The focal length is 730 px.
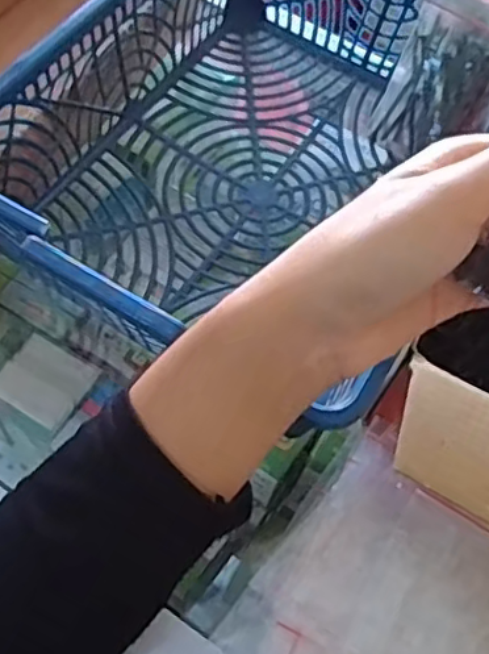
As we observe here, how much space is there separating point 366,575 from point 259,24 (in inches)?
14.64

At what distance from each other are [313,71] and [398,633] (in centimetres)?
35.4

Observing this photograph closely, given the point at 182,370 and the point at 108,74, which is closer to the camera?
the point at 182,370

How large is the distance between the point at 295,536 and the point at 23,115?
0.817ft

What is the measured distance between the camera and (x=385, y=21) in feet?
1.53

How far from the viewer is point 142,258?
0.41 metres

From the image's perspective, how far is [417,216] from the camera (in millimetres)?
217

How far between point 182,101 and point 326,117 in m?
0.09

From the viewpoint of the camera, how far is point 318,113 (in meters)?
0.48

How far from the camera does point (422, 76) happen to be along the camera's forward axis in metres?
0.44

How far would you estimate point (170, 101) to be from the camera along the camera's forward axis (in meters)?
0.47

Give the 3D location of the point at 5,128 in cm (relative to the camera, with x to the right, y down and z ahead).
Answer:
(-11.9, -9.8, 36.3)

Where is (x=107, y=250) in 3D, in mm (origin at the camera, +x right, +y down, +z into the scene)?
(-77, -42, 407)

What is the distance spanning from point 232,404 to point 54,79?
225 millimetres

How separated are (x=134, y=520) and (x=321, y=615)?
0.09m

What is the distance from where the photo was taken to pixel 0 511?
0.28m

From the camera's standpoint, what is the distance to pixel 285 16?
0.50m

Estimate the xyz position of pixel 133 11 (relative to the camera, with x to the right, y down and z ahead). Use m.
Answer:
(-0.063, -0.176, 0.415)

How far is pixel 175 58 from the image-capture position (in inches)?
18.70
